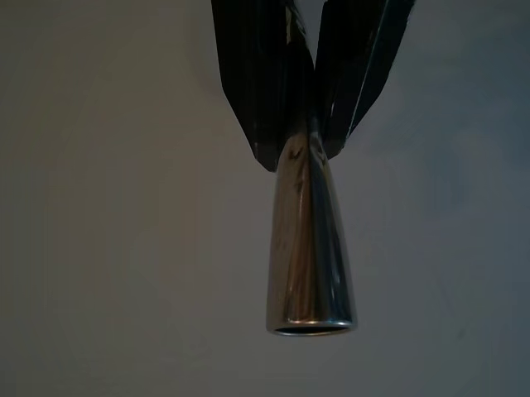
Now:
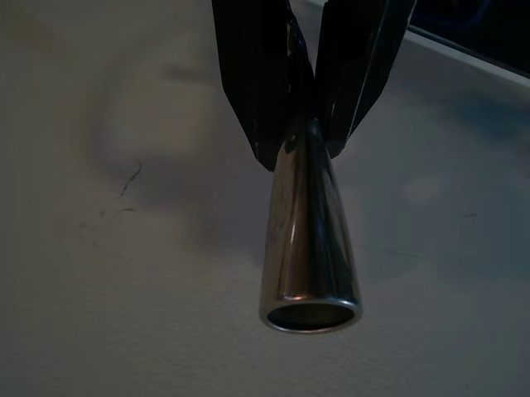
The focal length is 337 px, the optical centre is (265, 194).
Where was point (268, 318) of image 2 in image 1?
on the gripper
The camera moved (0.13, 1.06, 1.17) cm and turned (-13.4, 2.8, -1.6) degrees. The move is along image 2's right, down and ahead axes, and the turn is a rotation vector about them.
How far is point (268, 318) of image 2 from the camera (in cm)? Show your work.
Same point in image 1: it moves with the camera, so can't triangulate
Estimated depth ≈ 7.2 cm
